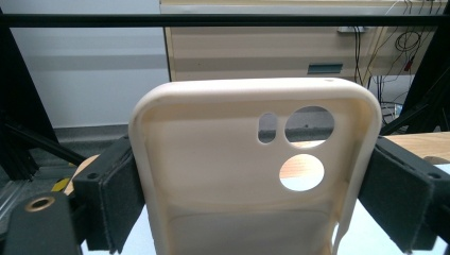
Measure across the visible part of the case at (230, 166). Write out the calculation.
Real size: about 7.7 cm
Edges: (138, 166), (365, 166)
Size in pixels = 365 - 138 = 227 px
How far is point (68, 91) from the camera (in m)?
1.241
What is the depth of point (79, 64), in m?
1.167
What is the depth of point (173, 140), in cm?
7.5
